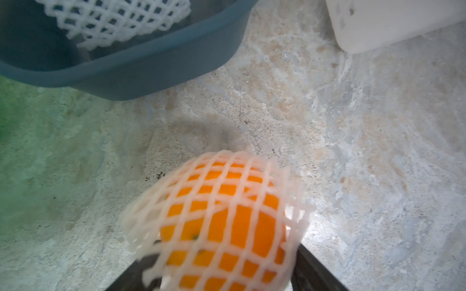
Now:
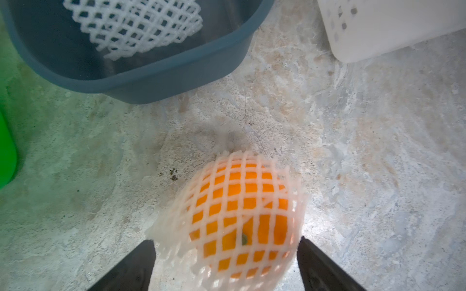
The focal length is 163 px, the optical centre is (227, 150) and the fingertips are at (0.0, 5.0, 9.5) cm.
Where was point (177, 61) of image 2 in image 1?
[155, 49]
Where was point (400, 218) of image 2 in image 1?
[408, 224]
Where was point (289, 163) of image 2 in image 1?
[288, 165]
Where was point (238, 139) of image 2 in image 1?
[232, 139]
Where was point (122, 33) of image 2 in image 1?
[96, 18]
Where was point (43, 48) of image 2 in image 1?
out of view
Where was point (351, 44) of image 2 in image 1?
[357, 32]
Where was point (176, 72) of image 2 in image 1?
[156, 62]
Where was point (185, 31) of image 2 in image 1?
[171, 17]
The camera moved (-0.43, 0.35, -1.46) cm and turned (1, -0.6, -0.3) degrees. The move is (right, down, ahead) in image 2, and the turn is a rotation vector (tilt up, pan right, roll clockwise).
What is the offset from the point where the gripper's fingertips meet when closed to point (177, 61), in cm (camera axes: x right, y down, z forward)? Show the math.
Match in image 1: (155, 49)
Lens distortion: small
Corrected for the turn = (155, 49) rotated by (-1, 0.6, 0.3) degrees = (158, 53)
Parallax in x = 158 - 177 = -19 px
Pixels from centre = 158 - 227 = -69 px
Depth = (focal length × move right - pixels from centre × move ahead) / parallax = (163 × (-0.43) - (-69) × (-1.46)) / (-19) = (-70.09 - 100.74) / (-19) = -170.83 / (-19) = 9.0 cm
Right of the camera ≈ -2.8 cm
Down from the camera ≈ -4.6 cm
From the fingertips = (right, down, depth) - fingertips = (-2.8, -4.6, 9.0) - (0.0, 5.0, 9.5) = (-2.8, -9.6, -0.5) cm
Would closing now pinch that exact spot? no
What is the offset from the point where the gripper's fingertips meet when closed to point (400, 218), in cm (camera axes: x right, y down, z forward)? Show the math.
Match in image 1: (408, 224)
Lens distortion: small
Corrected for the turn = (408, 224) rotated by (-1, 0.6, 0.3) degrees = (413, 229)
Parallax in x = 413 - 400 = 13 px
Pixels from centre = 413 - 227 = 186 px
Depth = (focal length × move right - pixels from centre × move ahead) / parallax = (163 × (-0.43) - 186 × (-1.46)) / 13 = (-70.09 - (-271.56)) / 13 = 201.47 / 13 = 15.5 cm
Right of the camera ≈ 16.5 cm
Down from the camera ≈ 6.1 cm
From the fingertips = (right, down, depth) - fingertips = (16.5, 6.1, 15.5) - (0.0, 5.0, 9.5) = (16.5, 1.1, 6.0) cm
Would closing now pinch that exact spot? no
